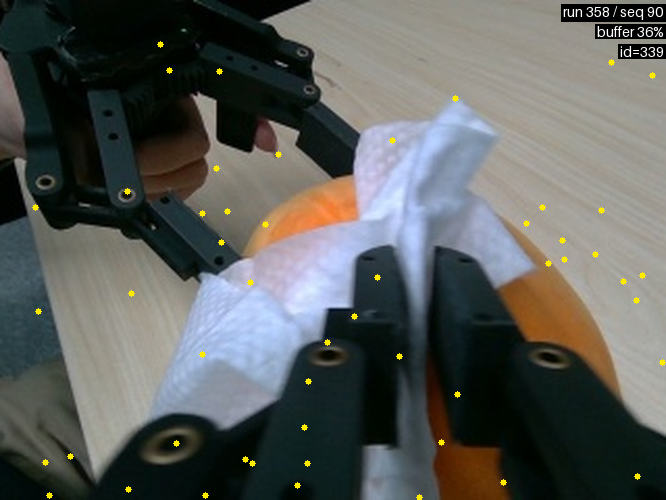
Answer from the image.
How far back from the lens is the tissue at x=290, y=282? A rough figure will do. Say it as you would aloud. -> four inches
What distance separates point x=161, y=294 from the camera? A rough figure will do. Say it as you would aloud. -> eleven inches
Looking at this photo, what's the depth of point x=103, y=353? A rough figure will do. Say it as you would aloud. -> ten inches
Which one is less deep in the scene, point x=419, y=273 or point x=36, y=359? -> point x=419, y=273
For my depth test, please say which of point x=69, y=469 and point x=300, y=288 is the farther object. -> point x=69, y=469
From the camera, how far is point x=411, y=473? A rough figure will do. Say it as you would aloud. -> three inches
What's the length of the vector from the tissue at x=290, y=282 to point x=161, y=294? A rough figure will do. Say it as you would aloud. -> eight inches
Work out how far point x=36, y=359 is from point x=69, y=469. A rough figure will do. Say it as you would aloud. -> thirty-eight inches
